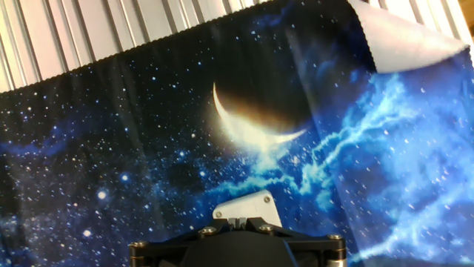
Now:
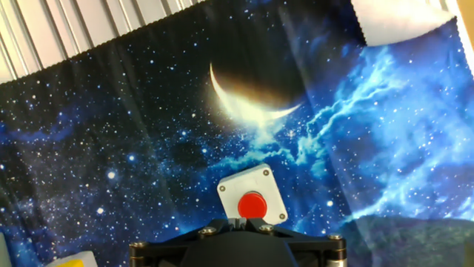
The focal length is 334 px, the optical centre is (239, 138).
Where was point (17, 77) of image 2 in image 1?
[14, 88]
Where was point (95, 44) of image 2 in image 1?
[97, 59]
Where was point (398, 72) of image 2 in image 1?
[409, 101]
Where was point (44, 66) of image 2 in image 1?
[43, 78]
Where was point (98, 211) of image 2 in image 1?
[85, 234]
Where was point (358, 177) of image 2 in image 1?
[366, 211]
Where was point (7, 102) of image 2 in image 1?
[2, 113]
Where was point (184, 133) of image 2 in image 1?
[181, 153]
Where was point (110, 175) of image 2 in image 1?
[101, 195]
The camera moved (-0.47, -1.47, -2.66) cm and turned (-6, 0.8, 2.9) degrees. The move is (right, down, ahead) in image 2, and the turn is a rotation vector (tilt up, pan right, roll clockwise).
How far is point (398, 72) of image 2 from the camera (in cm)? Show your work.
In image 1: (409, 101)
Lens distortion: small
With the camera's turn undone = (409, 101) rotated by (6, -0.8, -2.9) degrees = (403, 57)
Shift in y = 57 - 72 = -15 px
Pixels from centre = 57 - 138 = -81 px
Depth = (focal length * move down - pixels from centre * move ahead) / shift = (334 * (-1.47) - (-81) * (-2.66)) / (-15) = (-490.98 - 215.46) / (-15) = -706.44 / (-15) = 47.1 cm
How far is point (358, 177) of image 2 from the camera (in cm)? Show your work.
In image 1: (366, 211)
Lens distortion: small
With the camera's turn undone = (366, 211) rotated by (6, -0.8, -2.9) degrees = (361, 169)
Shift in y = 169 - 177 = -8 px, too small to triangulate
Depth: about 47.7 cm
